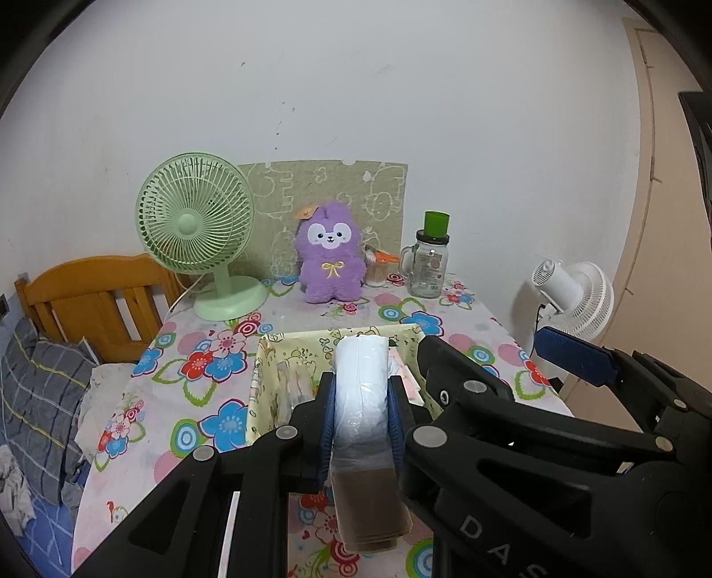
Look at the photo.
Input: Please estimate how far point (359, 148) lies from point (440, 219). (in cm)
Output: Roughly 24.6 cm in a straight line.
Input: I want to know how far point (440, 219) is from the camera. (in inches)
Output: Approximately 20.2 in.
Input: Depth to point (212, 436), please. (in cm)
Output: Looks like 28.2 cm.
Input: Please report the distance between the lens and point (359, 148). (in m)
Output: Estimated at 0.538 m.
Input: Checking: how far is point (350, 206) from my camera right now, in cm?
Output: Estimated at 60.9 cm.
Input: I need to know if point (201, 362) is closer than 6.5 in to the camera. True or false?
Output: False
